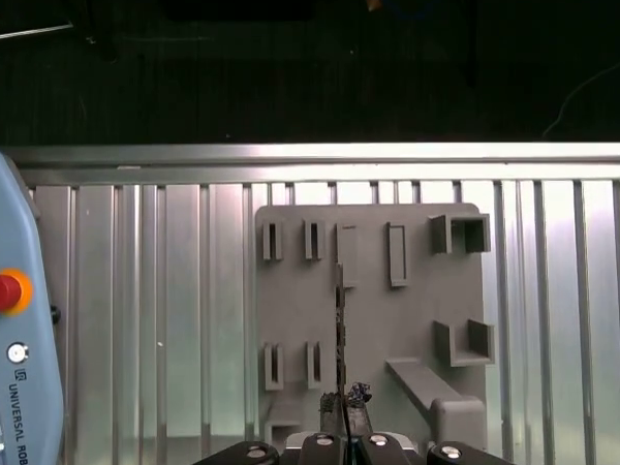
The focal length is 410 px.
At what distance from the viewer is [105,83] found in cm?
117.3

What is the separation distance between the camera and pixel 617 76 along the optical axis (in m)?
1.242

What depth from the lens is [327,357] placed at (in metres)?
0.366

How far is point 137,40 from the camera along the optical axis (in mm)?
1181

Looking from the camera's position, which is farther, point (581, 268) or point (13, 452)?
point (581, 268)

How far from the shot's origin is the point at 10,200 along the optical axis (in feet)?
1.097

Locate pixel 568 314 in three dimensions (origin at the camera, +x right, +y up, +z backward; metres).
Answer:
(0.246, -0.078, -0.381)

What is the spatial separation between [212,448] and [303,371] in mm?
108

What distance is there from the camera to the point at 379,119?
1195 mm

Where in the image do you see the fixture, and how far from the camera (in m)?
(421,298), 0.372 m

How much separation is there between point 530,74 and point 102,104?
4.150 feet

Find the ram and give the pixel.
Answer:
[340, 321]

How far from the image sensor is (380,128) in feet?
3.915

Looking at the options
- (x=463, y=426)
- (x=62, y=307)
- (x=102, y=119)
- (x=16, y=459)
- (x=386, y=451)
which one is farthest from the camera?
(x=102, y=119)

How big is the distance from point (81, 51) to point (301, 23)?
0.637 meters

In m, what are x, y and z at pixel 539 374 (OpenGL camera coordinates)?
(0.217, -0.134, -0.377)

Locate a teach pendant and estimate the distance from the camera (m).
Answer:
[12, 329], 0.327 m

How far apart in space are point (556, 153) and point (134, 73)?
114.2 cm

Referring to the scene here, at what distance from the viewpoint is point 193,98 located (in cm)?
117.7

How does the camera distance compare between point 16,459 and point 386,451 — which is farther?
point 16,459
